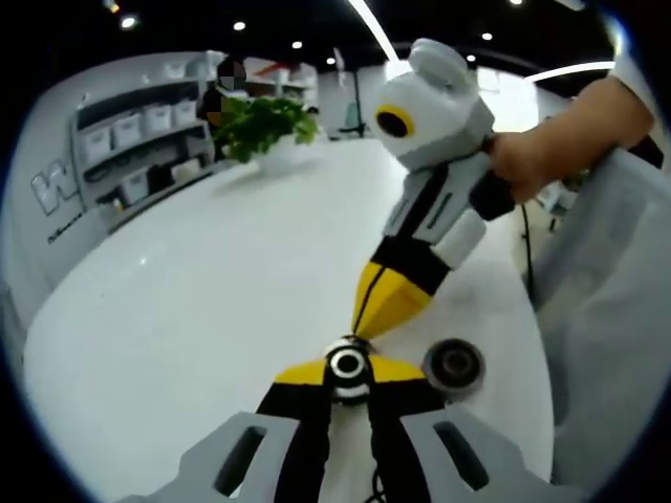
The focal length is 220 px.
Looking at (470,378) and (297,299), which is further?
(297,299)

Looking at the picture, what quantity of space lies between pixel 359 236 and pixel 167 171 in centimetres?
230.3

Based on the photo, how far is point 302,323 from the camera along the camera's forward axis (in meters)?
0.175

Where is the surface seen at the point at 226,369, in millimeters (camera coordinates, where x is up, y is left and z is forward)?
(-85, 88, 138)

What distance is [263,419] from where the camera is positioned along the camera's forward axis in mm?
53

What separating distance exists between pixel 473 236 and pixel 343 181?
0.442m

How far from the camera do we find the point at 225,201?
0.506 meters

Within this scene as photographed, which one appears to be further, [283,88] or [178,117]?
[283,88]

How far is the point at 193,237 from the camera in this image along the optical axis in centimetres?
34.9

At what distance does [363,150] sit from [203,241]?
876 millimetres

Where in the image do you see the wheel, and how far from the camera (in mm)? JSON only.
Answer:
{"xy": [348, 365], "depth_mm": 124}

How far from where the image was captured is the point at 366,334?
5.26 inches

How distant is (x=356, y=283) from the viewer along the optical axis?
210mm

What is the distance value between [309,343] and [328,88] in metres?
5.423

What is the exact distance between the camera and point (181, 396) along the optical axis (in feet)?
0.368

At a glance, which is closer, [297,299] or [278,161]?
[297,299]

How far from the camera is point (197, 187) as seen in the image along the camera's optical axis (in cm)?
82.3

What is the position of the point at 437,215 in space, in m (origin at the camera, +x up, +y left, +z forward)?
(0.025, -0.056, 0.120)
